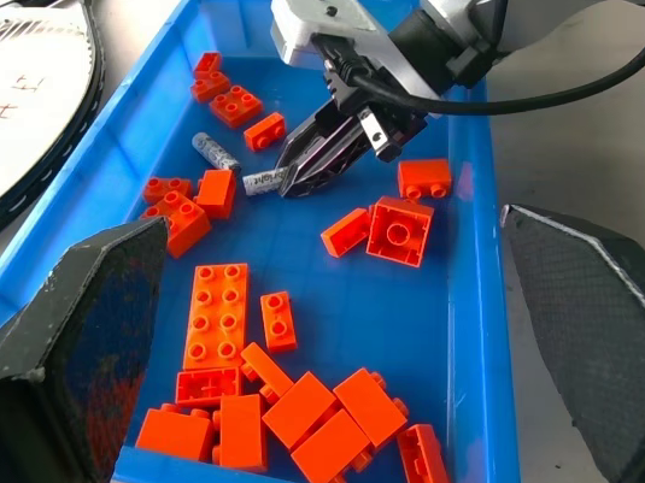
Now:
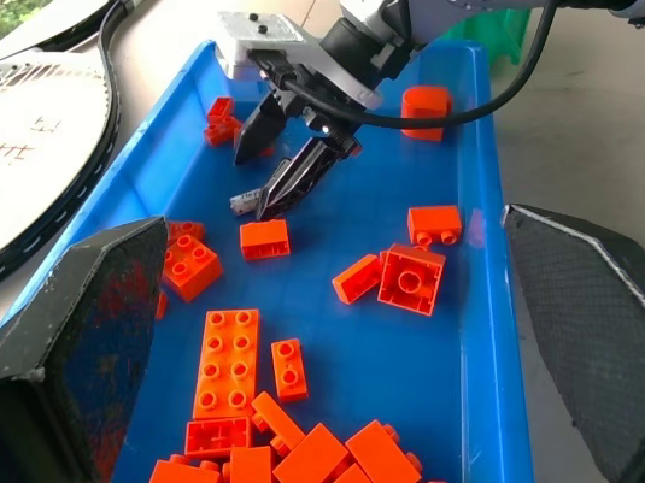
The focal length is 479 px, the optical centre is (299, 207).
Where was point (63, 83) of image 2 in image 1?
[44, 40]
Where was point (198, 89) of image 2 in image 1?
[184, 44]
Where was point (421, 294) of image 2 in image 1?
[409, 246]
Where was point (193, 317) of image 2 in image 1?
[182, 272]
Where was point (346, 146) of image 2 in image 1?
moved
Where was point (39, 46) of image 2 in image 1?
[18, 1]
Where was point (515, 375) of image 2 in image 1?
[499, 318]
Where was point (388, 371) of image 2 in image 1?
[376, 321]
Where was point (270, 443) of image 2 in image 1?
[259, 392]
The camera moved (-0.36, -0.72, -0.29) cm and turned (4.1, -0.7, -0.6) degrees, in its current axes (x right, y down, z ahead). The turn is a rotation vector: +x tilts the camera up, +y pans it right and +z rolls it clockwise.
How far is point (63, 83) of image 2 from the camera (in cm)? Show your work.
Same point in image 1: (44, 40)
Lens distortion: small
Without the rotation = (44, 40) rotated by (-4.1, 0.7, 0.6) degrees = (58, 76)
Disparity in y = 76 - 83 = -7 px, too small to triangulate
Depth ~ 49.1 cm
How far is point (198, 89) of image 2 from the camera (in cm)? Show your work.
Same point in image 1: (184, 44)
Lens distortion: small
Without the rotation = (184, 44) rotated by (-4.1, 0.7, 0.6) degrees = (194, 81)
Disparity in y = 81 - 89 = -8 px, too small to triangulate
Depth ~ 37.3 cm
